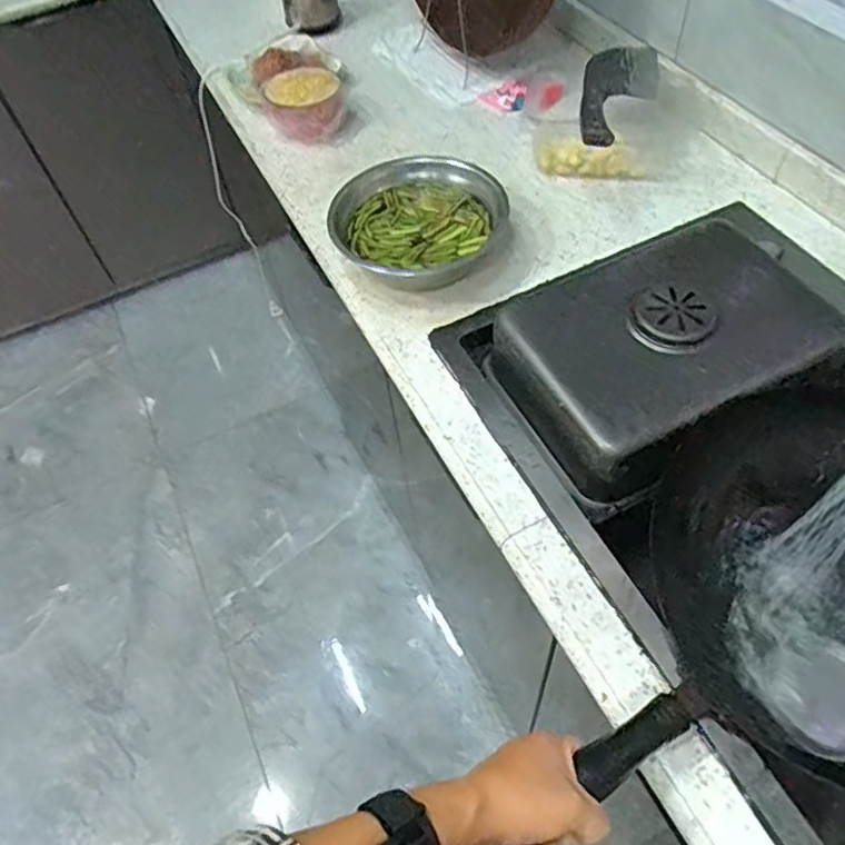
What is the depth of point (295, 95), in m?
1.08
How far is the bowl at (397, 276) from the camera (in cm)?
86.0
